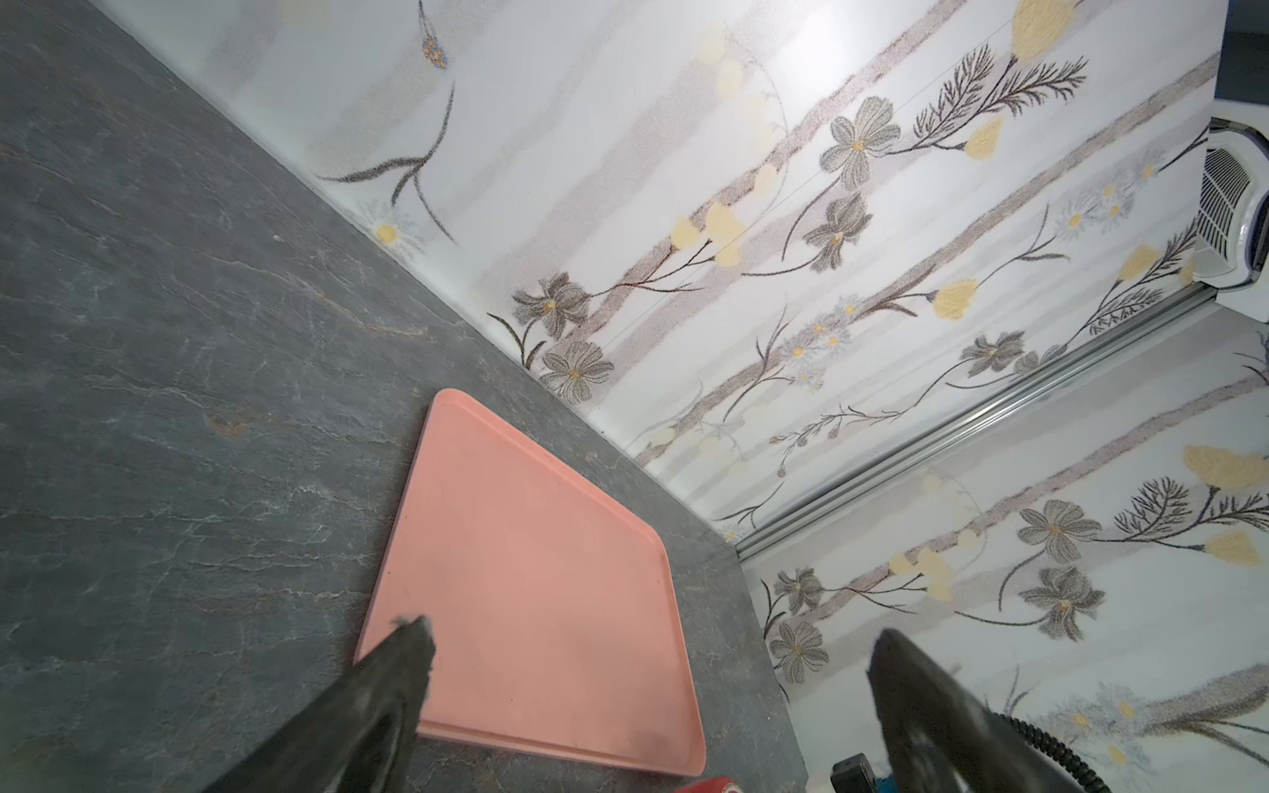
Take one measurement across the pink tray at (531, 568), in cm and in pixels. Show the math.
Actual size ≈ 27.9 cm
Edge pixels: (517, 749), (596, 487)
Size in the image = sqrt((596 - 517)^2 + (749 - 487)^2) = 274 px
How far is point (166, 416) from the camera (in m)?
0.24
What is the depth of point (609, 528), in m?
0.55
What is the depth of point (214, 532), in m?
0.23
